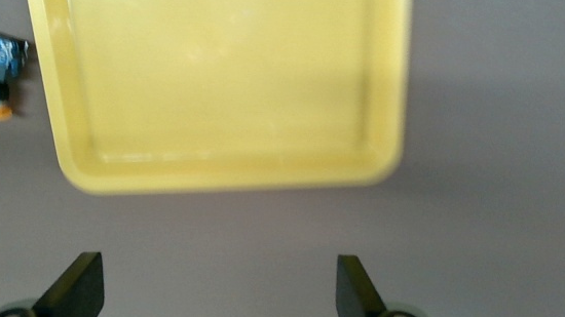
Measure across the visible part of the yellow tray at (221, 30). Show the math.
True span: about 33.6 cm
Opposite edges: (37, 48), (407, 31)
Apparent span = sqrt((407 - 37)^2 + (48 - 31)^2) = 370 px
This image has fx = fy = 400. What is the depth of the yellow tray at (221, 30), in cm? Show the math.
Depth = focal length * true span / apparent span = 400 * 33.6 / 370 = 36.3 cm
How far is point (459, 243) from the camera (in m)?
0.441
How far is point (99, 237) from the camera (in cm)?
44.3
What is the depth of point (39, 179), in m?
0.425
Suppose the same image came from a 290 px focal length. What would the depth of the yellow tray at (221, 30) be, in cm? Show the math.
Depth = focal length * true span / apparent span = 290 * 33.6 / 370 = 26.3 cm
